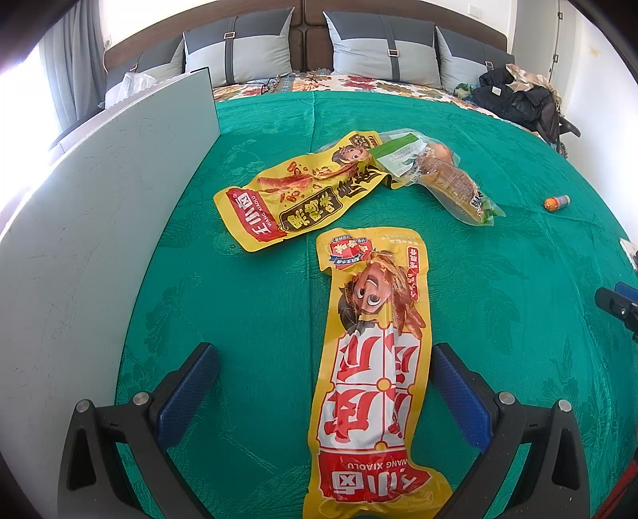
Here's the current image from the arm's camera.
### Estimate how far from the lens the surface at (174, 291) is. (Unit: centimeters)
13.0 centimeters

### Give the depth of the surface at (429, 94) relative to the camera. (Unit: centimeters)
74.8 centimeters

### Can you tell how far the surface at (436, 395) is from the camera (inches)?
3.8 inches

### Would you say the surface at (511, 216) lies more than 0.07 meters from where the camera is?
yes

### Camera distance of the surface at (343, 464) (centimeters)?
6.2 centimeters

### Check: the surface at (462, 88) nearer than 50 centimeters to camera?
no

